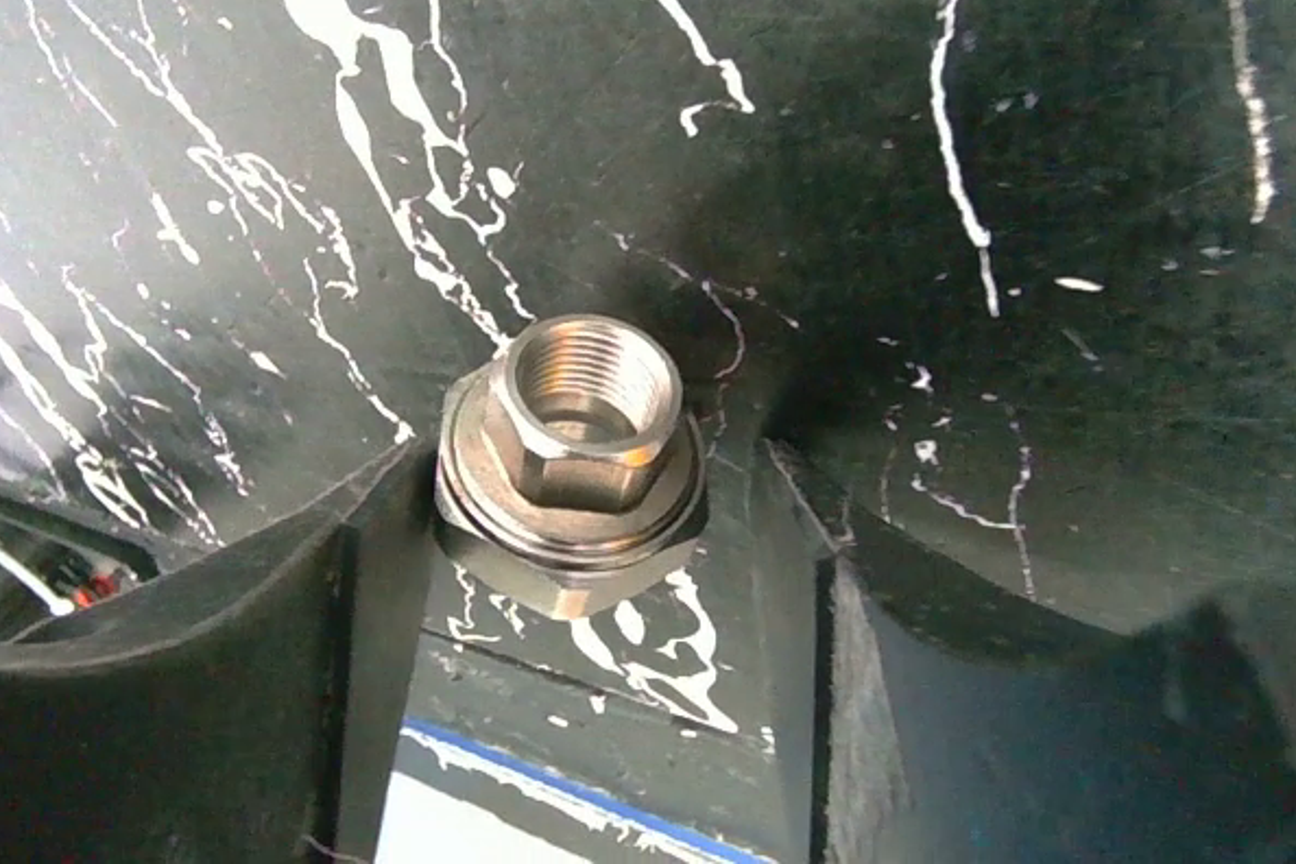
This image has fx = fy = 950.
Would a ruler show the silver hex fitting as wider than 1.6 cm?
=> Yes.
